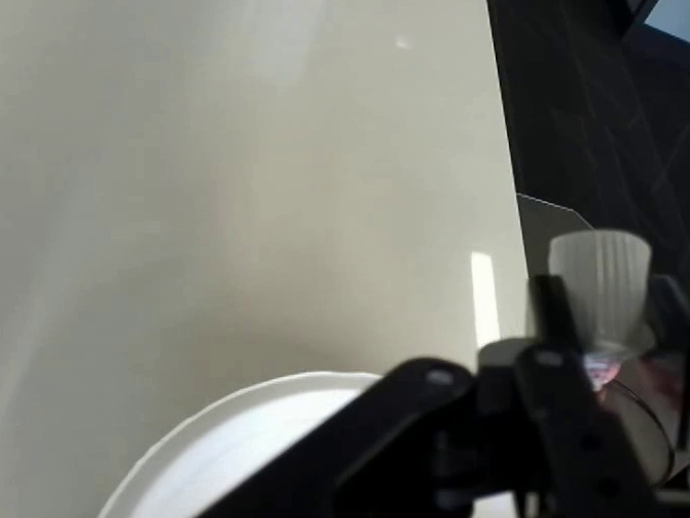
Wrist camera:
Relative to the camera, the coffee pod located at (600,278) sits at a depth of 15 cm.
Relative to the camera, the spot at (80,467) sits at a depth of 26 cm.
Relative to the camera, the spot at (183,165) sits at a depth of 37 cm.
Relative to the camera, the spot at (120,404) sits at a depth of 28 cm.
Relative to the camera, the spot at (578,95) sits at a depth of 236 cm.
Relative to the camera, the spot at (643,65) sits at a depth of 266 cm.
